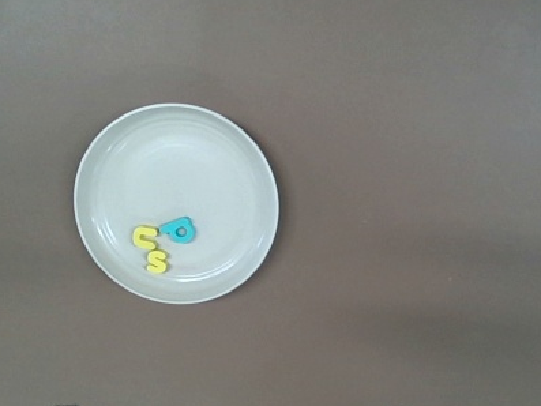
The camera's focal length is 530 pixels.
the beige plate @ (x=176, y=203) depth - 532 mm.
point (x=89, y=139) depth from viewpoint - 528 mm.
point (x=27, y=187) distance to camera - 540 mm.
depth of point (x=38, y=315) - 567 mm.
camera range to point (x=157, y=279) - 543 mm.
